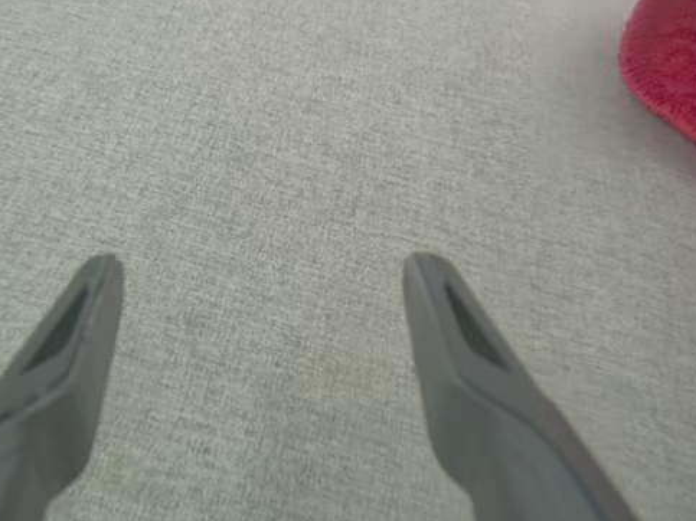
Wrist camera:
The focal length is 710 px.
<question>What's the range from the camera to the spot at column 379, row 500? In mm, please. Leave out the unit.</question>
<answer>161</answer>
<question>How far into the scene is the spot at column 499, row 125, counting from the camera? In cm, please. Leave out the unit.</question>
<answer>24.7</answer>
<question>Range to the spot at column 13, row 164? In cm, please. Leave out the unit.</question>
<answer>18.6</answer>
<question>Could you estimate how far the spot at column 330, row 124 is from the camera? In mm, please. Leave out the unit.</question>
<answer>226</answer>
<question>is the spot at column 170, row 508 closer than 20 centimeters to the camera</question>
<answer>Yes.</answer>
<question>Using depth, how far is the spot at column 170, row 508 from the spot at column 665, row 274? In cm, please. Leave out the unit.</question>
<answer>16.0</answer>
